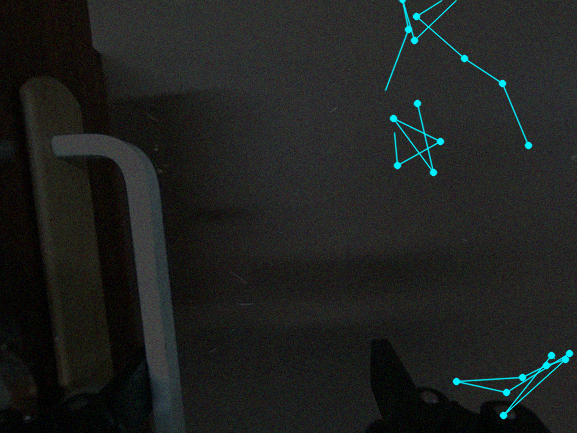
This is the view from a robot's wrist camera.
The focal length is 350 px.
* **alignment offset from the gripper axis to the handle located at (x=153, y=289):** 4.0 cm to the left, 4.0 cm up
